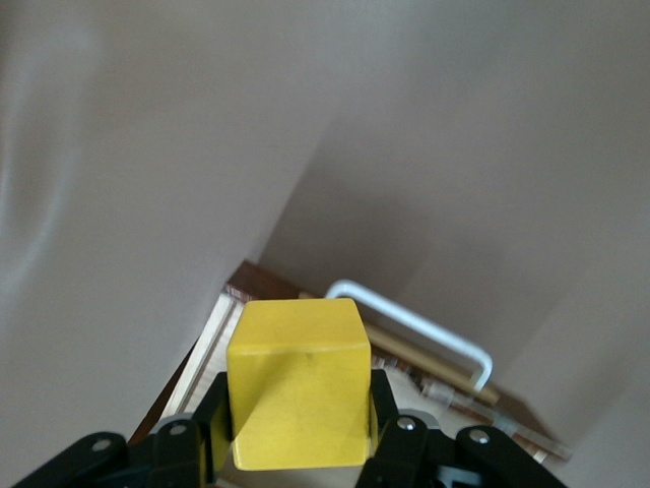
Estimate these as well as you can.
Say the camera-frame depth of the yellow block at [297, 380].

5.3 in.

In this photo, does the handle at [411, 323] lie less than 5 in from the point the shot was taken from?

No.

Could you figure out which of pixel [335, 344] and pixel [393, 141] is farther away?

Pixel [393, 141].

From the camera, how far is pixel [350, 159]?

17.3 in.

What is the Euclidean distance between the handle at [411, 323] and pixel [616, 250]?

12.0 in.

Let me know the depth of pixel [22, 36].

16.0 in.

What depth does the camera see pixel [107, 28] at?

15.9 in.

